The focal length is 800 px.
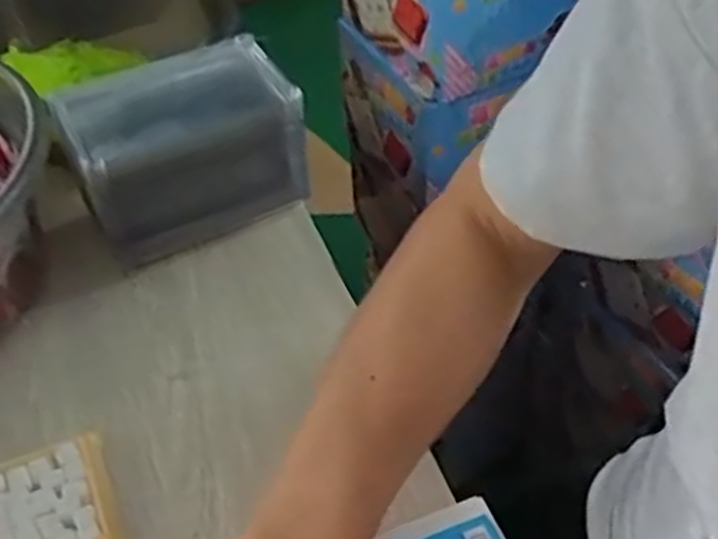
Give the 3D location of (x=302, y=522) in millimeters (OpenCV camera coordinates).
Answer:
(-24, 108, 336)

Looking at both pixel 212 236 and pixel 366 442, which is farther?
pixel 212 236

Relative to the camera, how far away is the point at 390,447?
35.8 cm

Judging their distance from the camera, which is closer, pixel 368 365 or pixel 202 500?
pixel 368 365

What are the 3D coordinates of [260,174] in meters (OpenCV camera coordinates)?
(-0.066, -0.063, 0.540)

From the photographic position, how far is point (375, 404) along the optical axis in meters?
0.355

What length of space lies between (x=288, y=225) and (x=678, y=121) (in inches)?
12.51

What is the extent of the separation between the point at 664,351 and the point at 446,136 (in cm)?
29.8

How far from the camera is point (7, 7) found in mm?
691

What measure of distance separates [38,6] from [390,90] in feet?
1.049

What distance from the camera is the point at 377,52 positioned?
73.9 centimetres

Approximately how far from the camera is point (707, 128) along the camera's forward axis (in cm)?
28.2

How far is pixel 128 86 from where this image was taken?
53.3 centimetres

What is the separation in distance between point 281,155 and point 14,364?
21.4 cm

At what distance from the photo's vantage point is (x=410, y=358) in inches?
14.37

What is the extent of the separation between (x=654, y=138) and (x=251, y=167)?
297mm

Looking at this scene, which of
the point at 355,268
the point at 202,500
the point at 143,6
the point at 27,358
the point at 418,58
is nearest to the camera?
the point at 202,500

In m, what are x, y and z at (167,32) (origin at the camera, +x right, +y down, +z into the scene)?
(-0.204, -0.251, 0.867)

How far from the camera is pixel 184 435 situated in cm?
43.4

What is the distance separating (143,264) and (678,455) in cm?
35.1

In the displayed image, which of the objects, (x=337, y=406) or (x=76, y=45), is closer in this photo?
(x=337, y=406)

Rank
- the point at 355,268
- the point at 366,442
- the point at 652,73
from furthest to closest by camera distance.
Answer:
the point at 355,268 > the point at 366,442 > the point at 652,73

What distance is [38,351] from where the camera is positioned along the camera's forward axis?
48.9 cm
